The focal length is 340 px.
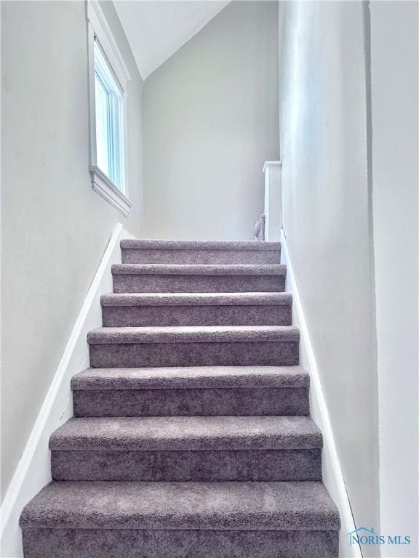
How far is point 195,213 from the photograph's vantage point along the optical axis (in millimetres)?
3314

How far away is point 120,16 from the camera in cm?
230

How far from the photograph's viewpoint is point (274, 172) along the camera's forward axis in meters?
2.23

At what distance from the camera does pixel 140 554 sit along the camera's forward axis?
1.03m

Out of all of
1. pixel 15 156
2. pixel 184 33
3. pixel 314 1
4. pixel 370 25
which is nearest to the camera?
pixel 370 25

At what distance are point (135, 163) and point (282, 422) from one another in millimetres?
2457

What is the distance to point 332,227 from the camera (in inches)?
45.4

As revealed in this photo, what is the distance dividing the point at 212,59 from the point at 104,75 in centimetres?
152

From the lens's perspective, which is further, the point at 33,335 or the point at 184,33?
the point at 184,33

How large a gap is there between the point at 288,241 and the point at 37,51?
144cm

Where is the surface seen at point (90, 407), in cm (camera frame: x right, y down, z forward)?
(-48, 52, 137)

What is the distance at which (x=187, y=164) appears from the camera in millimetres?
3305

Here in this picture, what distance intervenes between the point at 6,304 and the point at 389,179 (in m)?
1.10

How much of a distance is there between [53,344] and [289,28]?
204cm

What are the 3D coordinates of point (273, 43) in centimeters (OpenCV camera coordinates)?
(63, -232, 331)

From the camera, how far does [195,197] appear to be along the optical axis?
3.31 metres

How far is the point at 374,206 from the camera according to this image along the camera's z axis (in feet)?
2.81

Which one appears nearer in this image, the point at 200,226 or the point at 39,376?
the point at 39,376

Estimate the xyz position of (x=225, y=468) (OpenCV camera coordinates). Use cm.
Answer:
(6, 67, 118)

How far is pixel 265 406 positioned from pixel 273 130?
9.22 feet

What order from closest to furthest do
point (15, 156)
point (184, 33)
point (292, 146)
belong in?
point (15, 156), point (292, 146), point (184, 33)

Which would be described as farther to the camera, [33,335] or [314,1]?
[314,1]

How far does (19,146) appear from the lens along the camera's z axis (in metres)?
1.07
